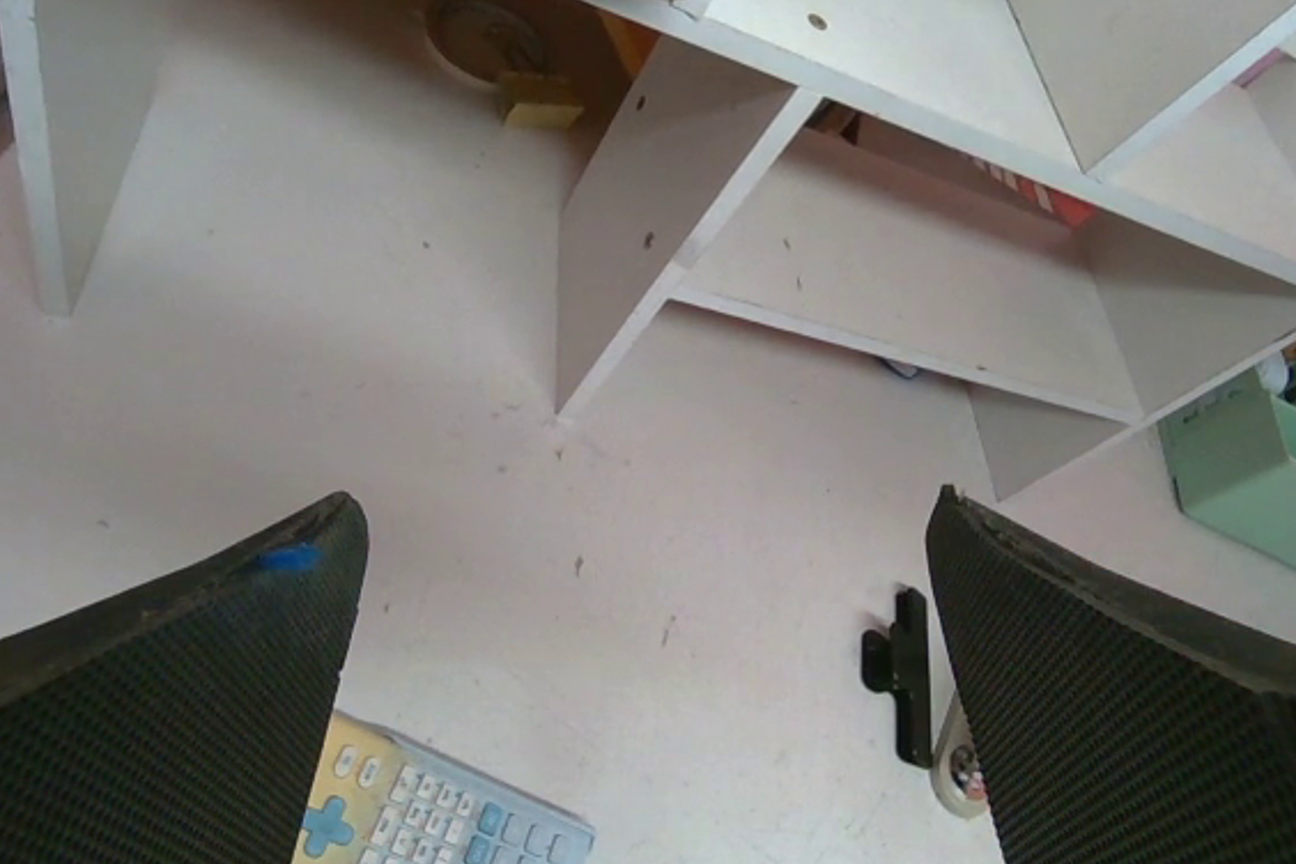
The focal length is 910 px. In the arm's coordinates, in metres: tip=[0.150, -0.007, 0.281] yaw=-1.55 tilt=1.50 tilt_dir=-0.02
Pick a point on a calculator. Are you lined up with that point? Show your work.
Calculator: pixel (421, 858)
Going straight down, the gripper lands at: (356, 805)
Offset right in the picture ~ 0.027 m
Offset up in the picture ~ -0.017 m
Picture right, in the arm's axes = (cos(yaw), sin(yaw)) = (cos(-1.55), sin(-1.55)) = (0.021, -1.000)
Picture up, in the arm's axes = (-sin(yaw), cos(yaw)) = (1.000, 0.021)
Move = offset right * picture right + offset up * picture up = 0.027 * (0.021, -1.000) + (-0.017) * (1.000, 0.021) = (-0.016, -0.027) m
Target = tip + move = (0.150, -0.007) + (-0.016, -0.027) = (0.134, -0.034) m
Length of the move = sqrt((-0.016)**2 + (-0.027)**2) = 0.031 m
Lined up (within 0.02 m)? 0.031 >= 0.02, so no
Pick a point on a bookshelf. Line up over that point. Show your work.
Bookshelf: pixel (1076, 65)
Going straight down, the gripper lands at: (356, 805)
Offset right in the picture ~ 0.202 m
Offset up in the picture ~ 0.260 m
Picture right, in the arm's axes = (cos(yaw), sin(yaw)) = (cos(-1.55), sin(-1.55)) = (0.021, -1.000)
Picture up, in the arm's axes = (-sin(yaw), cos(yaw)) = (1.000, 0.021)
Move = offset right * picture right + offset up * picture up = 0.202 * (0.021, -1.000) + 0.260 * (1.000, 0.021) = (0.264, -0.197) m
Target = tip + move = (0.150, -0.007) + (0.264, -0.197) = (0.414, -0.204) m
Length of the move = sqrt(0.264**2 + (-0.197)**2) = 0.329 m
Lined up already (within 0.02 m)? 0.329 >= 0.02, so no
